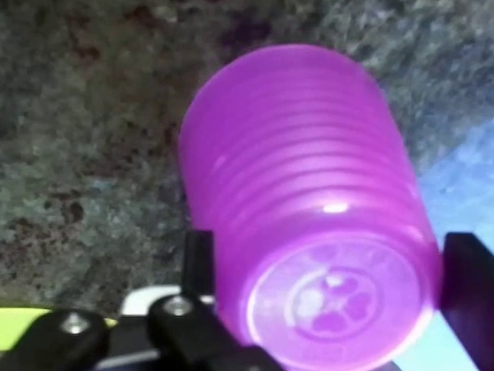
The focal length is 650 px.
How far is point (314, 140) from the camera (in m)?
0.163
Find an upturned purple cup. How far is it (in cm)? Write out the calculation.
Location: (304, 147)
Endpoints: (214, 241), (416, 180)
Size in pixels = sqrt((416 - 214)^2 + (241 - 180)^2) = 211 px
Real size: about 5.5 cm
Distance = focal length * real size / size in pixels = 650 * 5.5 / 211 = 16.9 cm
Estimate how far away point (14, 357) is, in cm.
10.6
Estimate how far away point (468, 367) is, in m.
0.302
